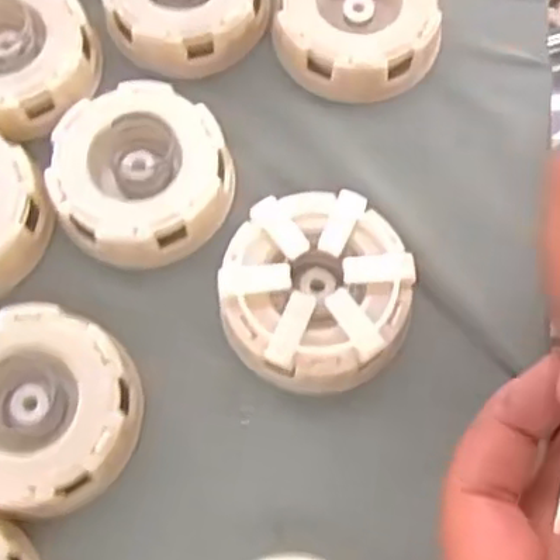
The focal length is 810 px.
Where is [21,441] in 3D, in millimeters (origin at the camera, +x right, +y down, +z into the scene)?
(-78, 48, 245)

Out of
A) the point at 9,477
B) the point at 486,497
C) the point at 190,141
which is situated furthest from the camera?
the point at 190,141

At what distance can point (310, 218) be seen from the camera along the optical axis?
0.267 metres

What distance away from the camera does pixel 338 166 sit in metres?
0.294

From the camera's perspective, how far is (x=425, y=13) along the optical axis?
294mm

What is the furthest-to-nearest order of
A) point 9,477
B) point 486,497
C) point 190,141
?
1. point 190,141
2. point 9,477
3. point 486,497

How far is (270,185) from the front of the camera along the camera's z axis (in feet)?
0.961

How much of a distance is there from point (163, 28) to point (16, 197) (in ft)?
0.266

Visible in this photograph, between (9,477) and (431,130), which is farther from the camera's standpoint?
(431,130)

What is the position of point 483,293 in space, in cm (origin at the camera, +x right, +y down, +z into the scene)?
(6.8, 0.4, 26.9)

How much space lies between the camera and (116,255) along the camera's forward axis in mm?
276

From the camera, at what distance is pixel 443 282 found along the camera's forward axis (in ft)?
0.889

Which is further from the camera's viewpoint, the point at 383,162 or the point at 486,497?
the point at 383,162

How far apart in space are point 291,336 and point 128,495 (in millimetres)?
73

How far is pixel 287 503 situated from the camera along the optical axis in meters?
0.255

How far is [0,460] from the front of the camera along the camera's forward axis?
241 mm

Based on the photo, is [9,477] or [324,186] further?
[324,186]

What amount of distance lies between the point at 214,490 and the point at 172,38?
15.8 cm

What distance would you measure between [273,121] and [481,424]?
0.467ft

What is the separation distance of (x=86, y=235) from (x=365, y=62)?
0.115 meters

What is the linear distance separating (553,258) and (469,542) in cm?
7.1

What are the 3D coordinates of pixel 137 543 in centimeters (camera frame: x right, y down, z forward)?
(-4.4, 8.2, 25.3)

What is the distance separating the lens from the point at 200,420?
0.262 meters
